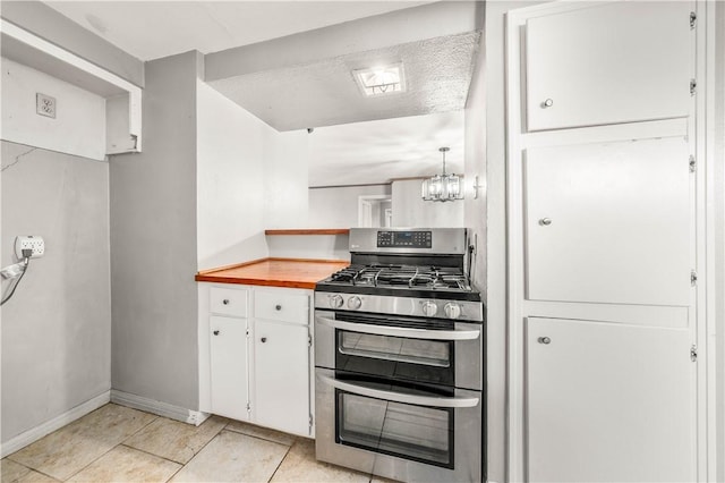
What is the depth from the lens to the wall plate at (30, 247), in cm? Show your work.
Opposite edges: (14, 247), (45, 247)
Actual size across the line of sight: about 16.4 cm
Size in the image = 45 - 14 = 31 px
Focal length: about 290 px
Distance = focal length * actual size / size in the image = 290 * 16.4 / 31 = 153.4 cm
